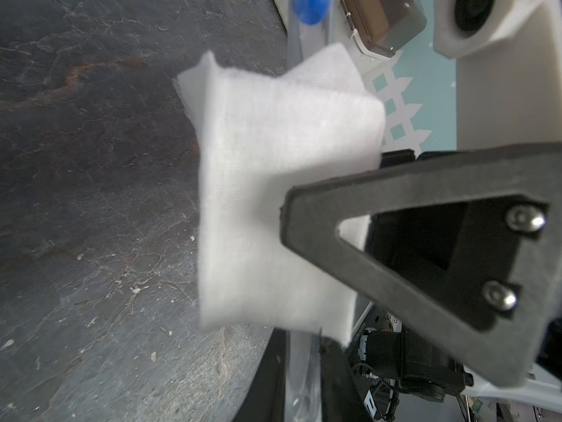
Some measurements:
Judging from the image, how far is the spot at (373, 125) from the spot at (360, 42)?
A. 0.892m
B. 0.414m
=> B
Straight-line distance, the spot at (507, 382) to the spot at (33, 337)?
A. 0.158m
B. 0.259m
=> B
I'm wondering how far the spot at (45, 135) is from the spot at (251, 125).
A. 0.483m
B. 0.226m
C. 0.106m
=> B
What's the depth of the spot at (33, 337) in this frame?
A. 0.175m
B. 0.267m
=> A
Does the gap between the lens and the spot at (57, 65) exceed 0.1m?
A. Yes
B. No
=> A
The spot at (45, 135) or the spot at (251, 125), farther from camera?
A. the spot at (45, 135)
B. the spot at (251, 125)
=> A
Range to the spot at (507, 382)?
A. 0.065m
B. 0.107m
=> A
